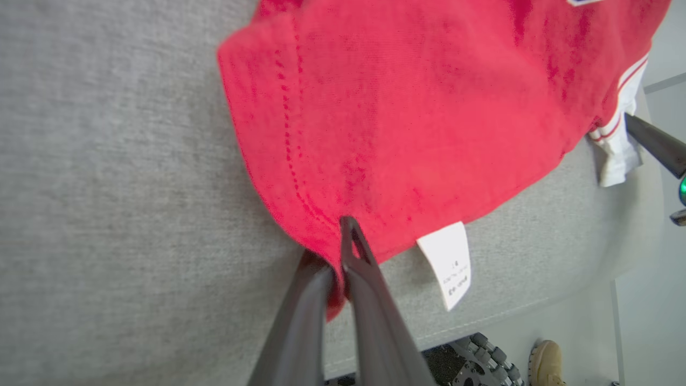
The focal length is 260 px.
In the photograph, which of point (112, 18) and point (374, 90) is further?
point (374, 90)

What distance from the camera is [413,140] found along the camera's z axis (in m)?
0.121

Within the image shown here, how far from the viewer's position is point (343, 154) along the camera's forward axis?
0.104 meters

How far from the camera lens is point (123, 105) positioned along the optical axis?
0.240 ft

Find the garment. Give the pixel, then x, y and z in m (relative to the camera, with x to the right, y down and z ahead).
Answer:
(408, 107), at (0.030, -0.039, 0.121)

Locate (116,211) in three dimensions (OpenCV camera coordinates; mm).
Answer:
(-64, 5, 72)

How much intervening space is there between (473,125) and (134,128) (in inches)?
5.85

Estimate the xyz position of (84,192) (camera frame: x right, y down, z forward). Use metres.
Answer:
(-0.070, 0.000, 0.068)

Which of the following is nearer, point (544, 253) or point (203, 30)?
point (203, 30)

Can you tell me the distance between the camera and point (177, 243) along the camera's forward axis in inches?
3.17

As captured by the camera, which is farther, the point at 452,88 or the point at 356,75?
the point at 452,88

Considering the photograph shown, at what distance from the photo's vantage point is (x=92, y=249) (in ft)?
0.230

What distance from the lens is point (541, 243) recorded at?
19.0 cm

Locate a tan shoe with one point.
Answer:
(546,363)

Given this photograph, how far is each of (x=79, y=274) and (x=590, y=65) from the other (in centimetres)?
28.7

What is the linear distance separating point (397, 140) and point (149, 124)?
0.089m

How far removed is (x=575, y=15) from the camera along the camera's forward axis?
6.37 inches

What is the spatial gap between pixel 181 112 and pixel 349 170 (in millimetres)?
59

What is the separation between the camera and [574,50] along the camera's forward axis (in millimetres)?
172

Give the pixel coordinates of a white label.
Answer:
(448,263)
